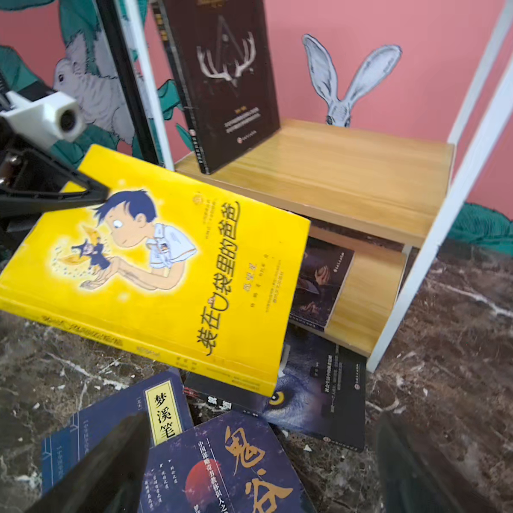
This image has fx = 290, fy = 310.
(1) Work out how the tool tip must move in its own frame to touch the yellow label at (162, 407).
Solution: left: 11.1 centimeters / down: 20.3 centimeters / forward: 17.2 centimeters
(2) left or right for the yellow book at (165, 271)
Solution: left
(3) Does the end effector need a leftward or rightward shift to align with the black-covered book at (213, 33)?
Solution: left
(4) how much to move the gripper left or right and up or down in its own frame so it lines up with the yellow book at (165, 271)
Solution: left: 7.2 centimeters / down: 2.0 centimeters
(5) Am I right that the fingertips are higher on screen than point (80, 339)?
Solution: nope
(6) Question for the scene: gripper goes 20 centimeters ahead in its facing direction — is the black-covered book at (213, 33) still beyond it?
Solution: yep
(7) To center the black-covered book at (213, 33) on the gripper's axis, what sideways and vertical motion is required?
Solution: left: 4.1 centimeters / up: 15.2 centimeters
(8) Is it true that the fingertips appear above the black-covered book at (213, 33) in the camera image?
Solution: nope
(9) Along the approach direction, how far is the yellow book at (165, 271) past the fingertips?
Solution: 14.3 centimeters
